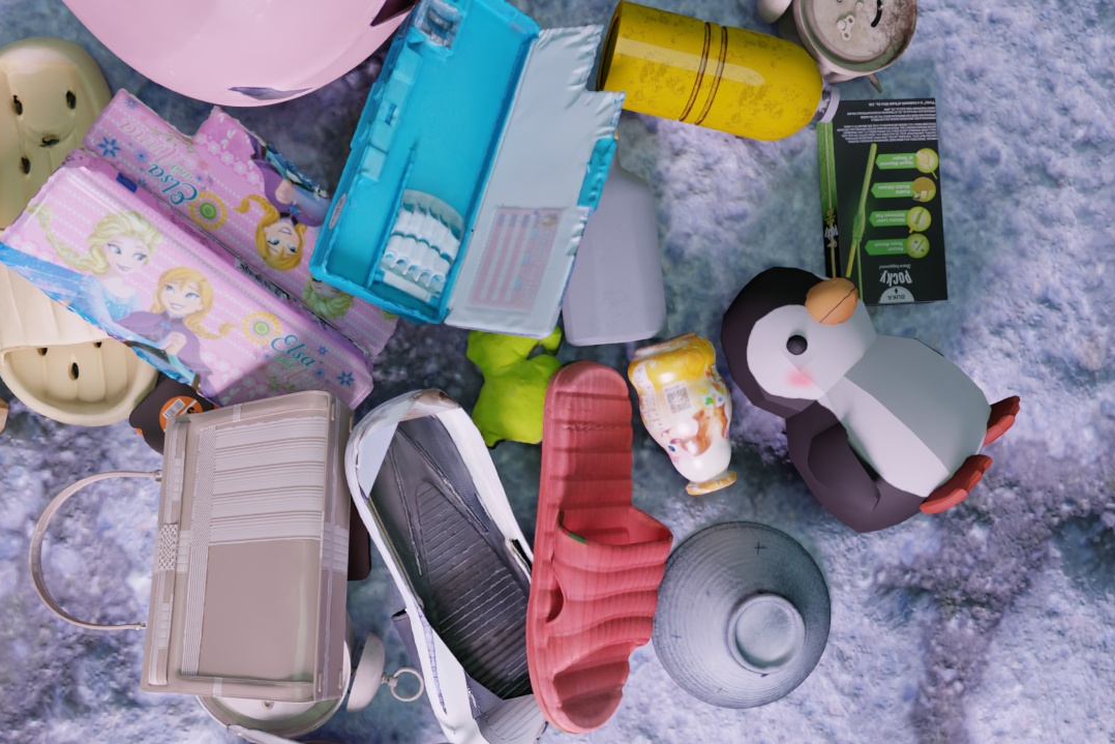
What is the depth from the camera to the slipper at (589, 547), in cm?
63.5
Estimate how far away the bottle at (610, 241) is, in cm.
66.4
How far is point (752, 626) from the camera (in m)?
0.638
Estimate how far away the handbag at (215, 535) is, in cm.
57.8
